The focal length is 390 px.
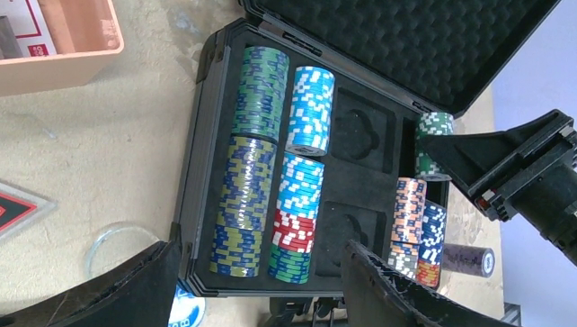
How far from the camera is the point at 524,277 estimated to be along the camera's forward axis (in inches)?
27.85

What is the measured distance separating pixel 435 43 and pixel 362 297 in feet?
1.251

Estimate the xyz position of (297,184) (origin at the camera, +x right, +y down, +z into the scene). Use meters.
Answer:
(0.007, 0.017, 0.310)

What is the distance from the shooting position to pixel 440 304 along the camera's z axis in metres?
0.084

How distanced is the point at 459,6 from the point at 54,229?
16.62 inches

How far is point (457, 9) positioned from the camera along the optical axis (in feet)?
1.342

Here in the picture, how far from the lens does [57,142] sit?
258mm

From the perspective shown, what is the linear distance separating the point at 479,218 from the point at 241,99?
20.46 inches

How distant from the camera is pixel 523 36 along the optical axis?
44.8 cm

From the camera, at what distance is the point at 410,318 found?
0.075 m

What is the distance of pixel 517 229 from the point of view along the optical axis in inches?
27.66

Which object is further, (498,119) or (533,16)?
(498,119)

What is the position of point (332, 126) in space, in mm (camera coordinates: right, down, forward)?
(39, -33, 354)

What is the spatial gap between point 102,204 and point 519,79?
2.270ft

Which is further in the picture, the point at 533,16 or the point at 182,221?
the point at 533,16

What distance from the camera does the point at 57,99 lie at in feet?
0.855

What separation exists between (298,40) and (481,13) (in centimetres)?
22.8

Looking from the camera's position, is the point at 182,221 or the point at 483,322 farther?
the point at 182,221

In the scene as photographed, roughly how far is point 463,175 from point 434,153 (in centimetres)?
3.7

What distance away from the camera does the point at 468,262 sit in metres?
0.520

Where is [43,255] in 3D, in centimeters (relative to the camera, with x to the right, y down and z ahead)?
(-16.4, 6.1, 25.0)

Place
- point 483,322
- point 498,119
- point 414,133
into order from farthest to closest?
point 498,119, point 414,133, point 483,322

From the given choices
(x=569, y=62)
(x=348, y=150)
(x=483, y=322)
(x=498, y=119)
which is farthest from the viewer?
(x=498, y=119)
